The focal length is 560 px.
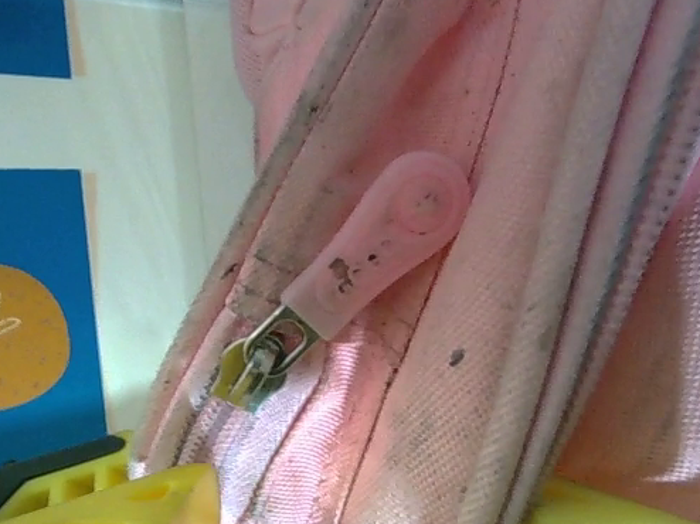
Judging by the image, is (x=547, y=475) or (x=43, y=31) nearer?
(x=547, y=475)

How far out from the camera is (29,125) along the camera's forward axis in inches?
25.07

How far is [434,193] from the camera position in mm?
86

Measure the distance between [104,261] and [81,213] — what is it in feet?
0.204

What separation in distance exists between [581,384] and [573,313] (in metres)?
0.010

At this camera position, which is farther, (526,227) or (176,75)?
(176,75)

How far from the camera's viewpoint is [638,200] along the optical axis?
6.9 cm

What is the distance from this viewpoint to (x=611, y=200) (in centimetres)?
6.8

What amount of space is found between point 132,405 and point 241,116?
0.378 m

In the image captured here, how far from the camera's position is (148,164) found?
0.697 m

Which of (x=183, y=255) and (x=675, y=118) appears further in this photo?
(x=183, y=255)

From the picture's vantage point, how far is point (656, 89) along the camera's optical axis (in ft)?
0.216

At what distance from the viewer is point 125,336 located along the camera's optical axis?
66.8cm

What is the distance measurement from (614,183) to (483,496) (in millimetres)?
43

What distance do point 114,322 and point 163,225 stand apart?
0.438ft

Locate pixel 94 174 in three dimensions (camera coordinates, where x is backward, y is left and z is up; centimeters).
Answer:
(-66.6, 30.7, 10.4)

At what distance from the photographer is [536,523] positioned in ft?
0.229

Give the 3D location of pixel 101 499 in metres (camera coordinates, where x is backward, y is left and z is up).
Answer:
(-0.075, 0.035, -0.033)

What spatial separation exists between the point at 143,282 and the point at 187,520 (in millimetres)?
651

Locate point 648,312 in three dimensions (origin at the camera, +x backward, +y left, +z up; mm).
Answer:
(-78, -42, -7)

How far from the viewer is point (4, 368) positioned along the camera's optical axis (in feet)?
1.980
